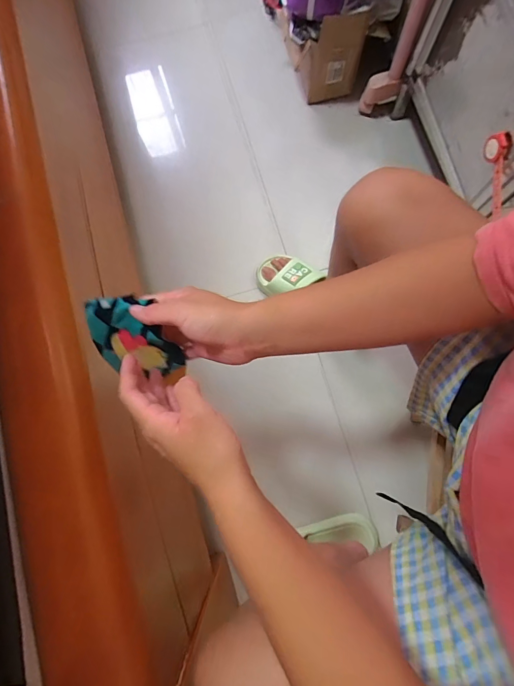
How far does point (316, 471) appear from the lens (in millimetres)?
798

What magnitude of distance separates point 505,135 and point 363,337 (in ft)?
1.897

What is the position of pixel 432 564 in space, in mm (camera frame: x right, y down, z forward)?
(187, 237, 384)

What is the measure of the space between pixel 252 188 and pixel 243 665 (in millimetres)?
1149

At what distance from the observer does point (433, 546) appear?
1.307ft

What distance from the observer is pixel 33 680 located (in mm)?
319

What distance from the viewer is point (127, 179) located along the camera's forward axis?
3.225 feet

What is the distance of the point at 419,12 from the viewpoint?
77.3cm

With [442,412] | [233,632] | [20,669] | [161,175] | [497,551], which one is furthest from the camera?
[161,175]

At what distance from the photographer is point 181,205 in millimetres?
1110

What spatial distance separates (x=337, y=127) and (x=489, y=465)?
40.40 inches

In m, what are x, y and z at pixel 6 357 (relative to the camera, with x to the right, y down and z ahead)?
(-0.269, 0.016, 0.386)

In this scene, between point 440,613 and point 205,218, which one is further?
point 205,218

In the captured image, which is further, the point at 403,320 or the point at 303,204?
the point at 303,204

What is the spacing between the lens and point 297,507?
2.512 feet

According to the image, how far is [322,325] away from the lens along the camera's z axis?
0.995 feet

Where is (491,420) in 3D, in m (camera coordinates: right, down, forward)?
(0.212, 0.070, 0.326)

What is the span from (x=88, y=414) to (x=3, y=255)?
0.217 m

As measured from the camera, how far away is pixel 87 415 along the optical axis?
0.397 m

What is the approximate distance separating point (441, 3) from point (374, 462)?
2.995ft

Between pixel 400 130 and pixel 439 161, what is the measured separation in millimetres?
260

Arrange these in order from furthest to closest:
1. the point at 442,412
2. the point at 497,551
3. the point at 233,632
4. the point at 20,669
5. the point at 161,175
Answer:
the point at 161,175 > the point at 442,412 > the point at 233,632 > the point at 20,669 > the point at 497,551

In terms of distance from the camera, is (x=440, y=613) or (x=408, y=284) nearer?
(x=408, y=284)
